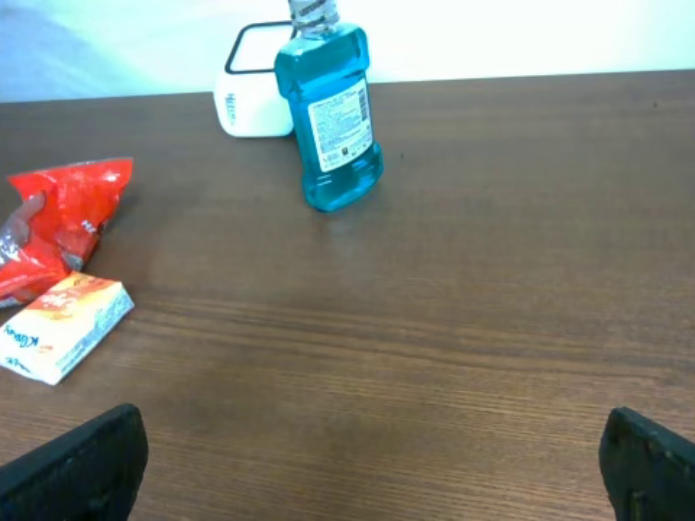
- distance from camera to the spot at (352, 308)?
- 31.9 centimetres
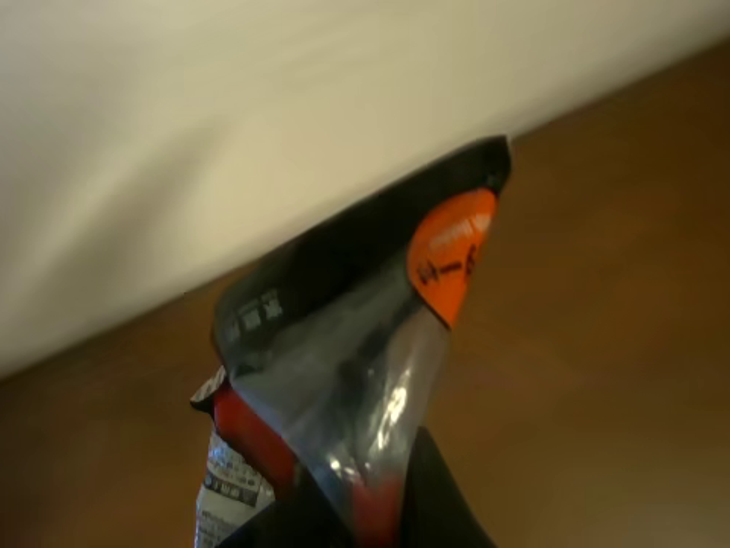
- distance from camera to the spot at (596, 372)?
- 25.8 centimetres
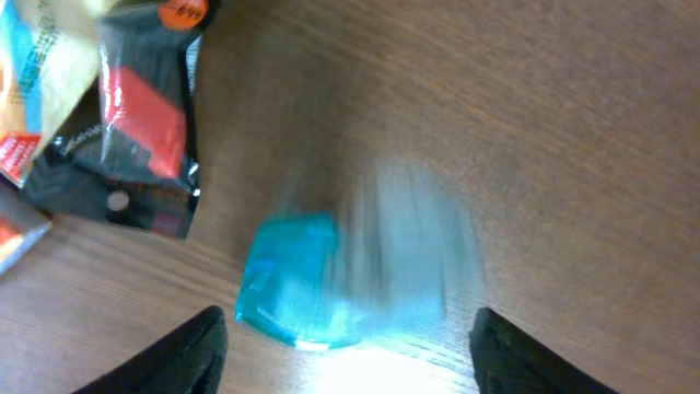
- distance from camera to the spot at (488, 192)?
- 22.3 centimetres
